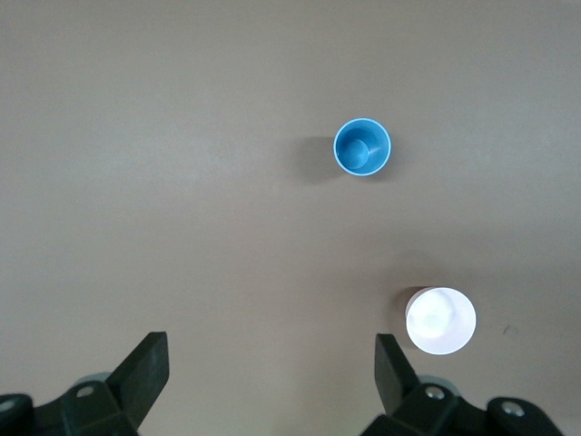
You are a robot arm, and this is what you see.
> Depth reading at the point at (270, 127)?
Roughly 61 cm.
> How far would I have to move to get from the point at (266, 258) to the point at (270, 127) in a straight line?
My estimate is 23 cm.
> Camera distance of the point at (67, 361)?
About 66 cm from the camera.
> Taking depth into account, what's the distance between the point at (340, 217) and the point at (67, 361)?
Best guess: 58 cm.
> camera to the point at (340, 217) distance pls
Maybe 63 cm.
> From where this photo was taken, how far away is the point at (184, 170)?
62 cm, roughly.
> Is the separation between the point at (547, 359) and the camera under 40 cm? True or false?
False
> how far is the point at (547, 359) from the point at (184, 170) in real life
That's roughly 75 cm.
